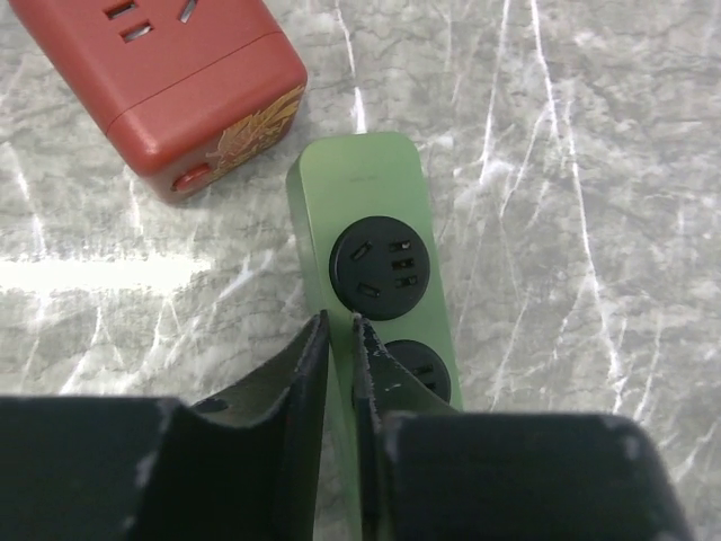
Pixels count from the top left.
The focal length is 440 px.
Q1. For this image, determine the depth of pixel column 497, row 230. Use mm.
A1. 203

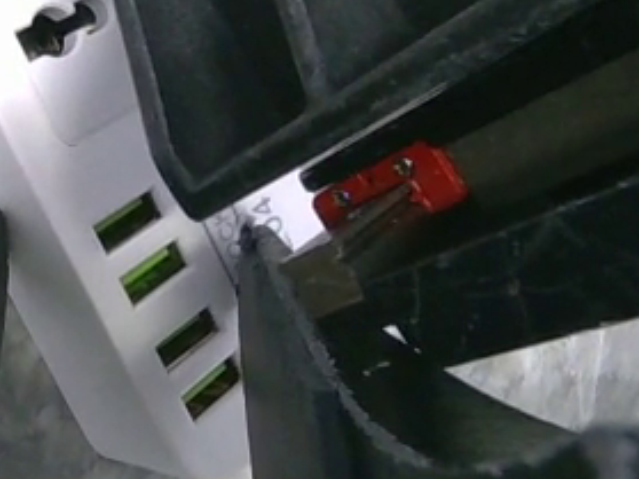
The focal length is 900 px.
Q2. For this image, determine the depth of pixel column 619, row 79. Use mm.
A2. 79

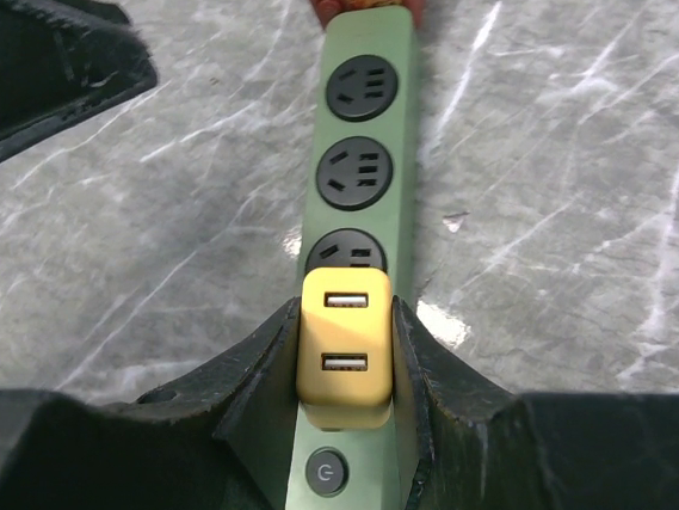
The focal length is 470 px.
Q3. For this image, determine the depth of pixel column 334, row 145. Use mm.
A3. 217

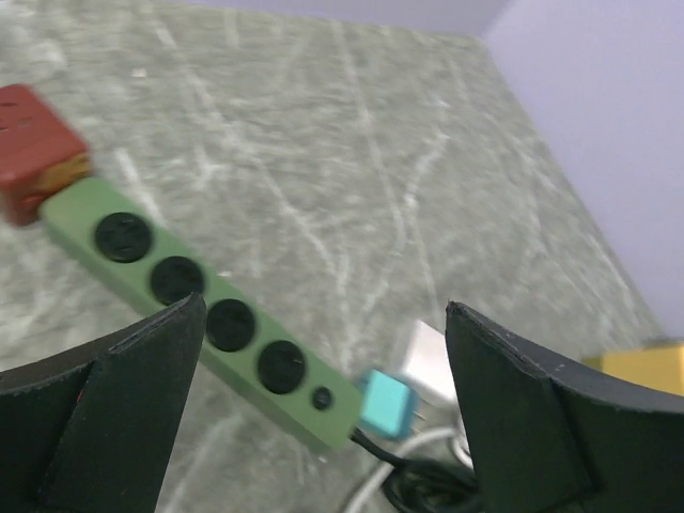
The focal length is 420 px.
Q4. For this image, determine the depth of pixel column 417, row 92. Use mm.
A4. 569

